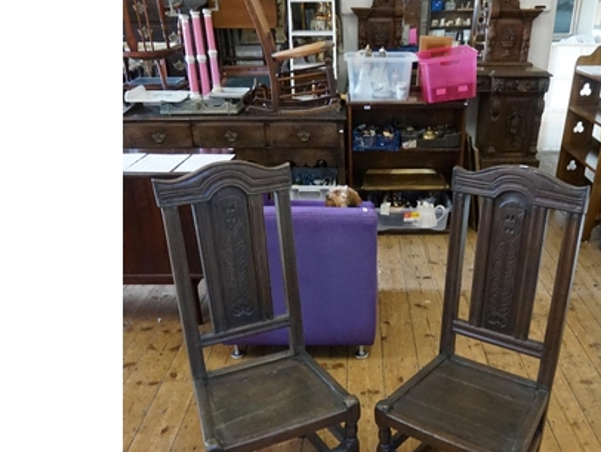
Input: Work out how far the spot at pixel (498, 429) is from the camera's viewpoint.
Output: About 2.10 m from the camera.
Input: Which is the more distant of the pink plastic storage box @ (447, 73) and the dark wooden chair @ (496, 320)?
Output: The pink plastic storage box lies farther out.
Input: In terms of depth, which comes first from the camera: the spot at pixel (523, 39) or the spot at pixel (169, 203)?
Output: The closer one is the spot at pixel (169, 203).
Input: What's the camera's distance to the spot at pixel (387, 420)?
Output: Looks like 2.16 m.
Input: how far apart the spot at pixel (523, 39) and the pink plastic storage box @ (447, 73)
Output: Looks like 0.53 m.
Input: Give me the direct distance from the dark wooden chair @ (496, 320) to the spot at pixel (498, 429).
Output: Straight line: 0.33 m.
